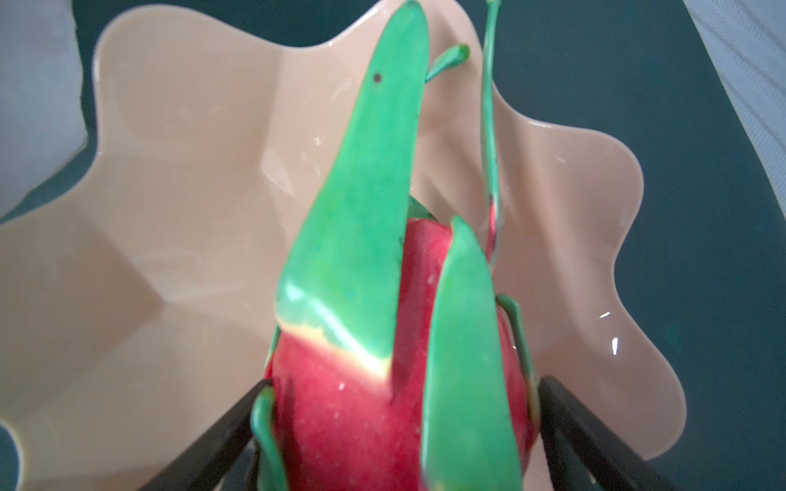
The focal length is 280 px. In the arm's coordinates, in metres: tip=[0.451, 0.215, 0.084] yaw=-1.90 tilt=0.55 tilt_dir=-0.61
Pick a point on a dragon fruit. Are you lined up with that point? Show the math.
Dragon fruit: pixel (361, 404)
Where the gripper would land: (399, 396)
Offset right in the image: about -0.013 m
Offset up in the image: about 0.011 m, after correcting for the viewing angle (in raw pixels, the point is below the landing spot)
Image right, in the arm's axes = (cos(yaw), sin(yaw)) = (cos(-1.90), sin(-1.90)) = (-0.323, -0.946)
Image up, in the arm's axes = (-sin(yaw), cos(yaw)) = (0.946, -0.323)
Move = offset right * image right + offset up * image up = -0.013 * (-0.323, -0.946) + 0.011 * (0.946, -0.323) = (0.015, 0.009) m
Goal = tip + move = (0.451, 0.215) + (0.015, 0.009) = (0.466, 0.224) m
Distance to move = sqrt(0.015^2 + 0.009^2) = 0.017 m
Lined up (within 0.02 m)? 0.017 < 0.02, so yes
